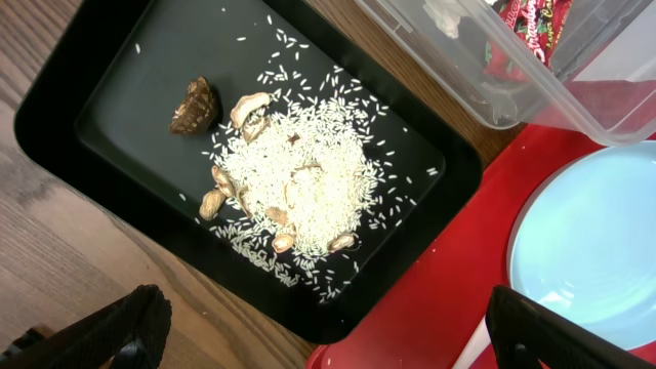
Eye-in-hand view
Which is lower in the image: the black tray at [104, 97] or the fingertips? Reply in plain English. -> In the image, the fingertips appear lower than the black tray at [104, 97].
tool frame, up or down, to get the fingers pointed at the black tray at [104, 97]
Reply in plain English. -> To aim directly at the black tray at [104, 97], the end effector must shift, in its own frame, up.
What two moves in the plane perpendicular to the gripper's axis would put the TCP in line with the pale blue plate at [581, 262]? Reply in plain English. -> Move the gripper 22.2 centimetres right and 11.5 centimetres down.
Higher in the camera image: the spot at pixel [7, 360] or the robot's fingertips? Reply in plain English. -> The robot's fingertips are higher in the camera image.
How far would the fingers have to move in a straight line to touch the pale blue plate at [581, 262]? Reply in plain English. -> 29.6 centimetres.
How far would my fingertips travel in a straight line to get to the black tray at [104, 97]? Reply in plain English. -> Close to 24.4 centimetres.
